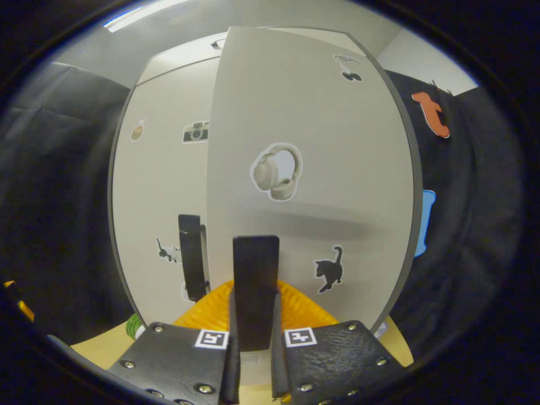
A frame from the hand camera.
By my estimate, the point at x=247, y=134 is 0.169m from the camera.
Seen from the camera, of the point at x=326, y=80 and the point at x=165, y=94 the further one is the point at x=165, y=94.
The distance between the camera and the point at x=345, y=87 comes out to 0.163m.
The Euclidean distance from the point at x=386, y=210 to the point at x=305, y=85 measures 0.183m.
